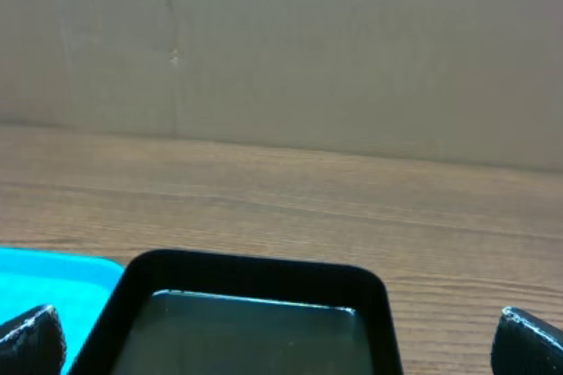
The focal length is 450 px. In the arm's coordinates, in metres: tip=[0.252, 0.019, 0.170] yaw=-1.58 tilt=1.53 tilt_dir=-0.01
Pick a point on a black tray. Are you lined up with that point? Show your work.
Black tray: at (231, 332)
Going straight down, the gripper lands: below the image
Gap right in the image ≈ -0.021 m
Gap up in the image ≈ 0.165 m
Image right, in the arm's axes = (cos(yaw), sin(yaw)) = (cos(-1.58), sin(-1.58)) = (-0.009, -1.000)
Image up, in the arm's axes = (-sin(yaw), cos(yaw)) = (1.000, -0.009)
Move = gap right × image right + gap up × image up = -0.021 × (-0.009, -1.000) + 0.165 × (1.000, -0.009) = (0.165, 0.020) m
New position = tip + move = (0.252, 0.019) + (0.165, 0.020) = (0.417, 0.039) m
Length of the move = √(0.165² + 0.020²) = 0.166 m
Lined up (within 0.02 m)? 0.166 ≥ 0.02, so no
